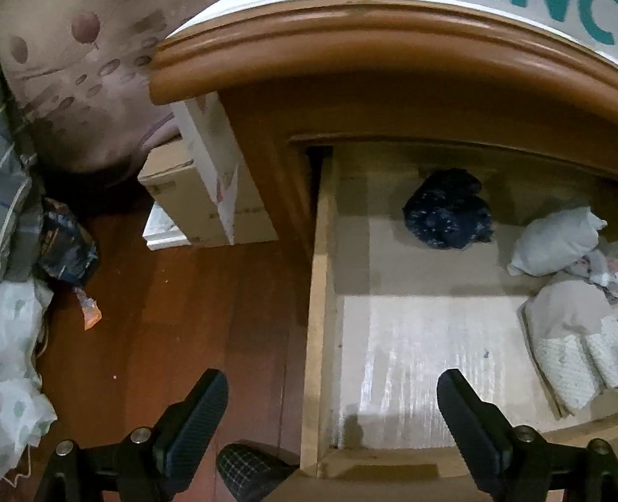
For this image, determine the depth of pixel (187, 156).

In this image, the depth of pixel (187, 156) is roughly 45.5cm.

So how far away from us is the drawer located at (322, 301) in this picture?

The distance between the lens and the drawer located at (322, 301) is 19.0cm.

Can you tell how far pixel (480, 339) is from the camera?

Seen from the camera, pixel (480, 339) lies at a depth of 22.0cm.

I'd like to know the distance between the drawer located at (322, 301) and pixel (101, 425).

A straight line from the drawer located at (322, 301) to pixel (101, 425) would be 65.5cm long.

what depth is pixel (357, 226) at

Relative to the camera, pixel (357, 226) sits at a depth of 29.3cm.

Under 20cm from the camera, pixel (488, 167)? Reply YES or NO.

NO

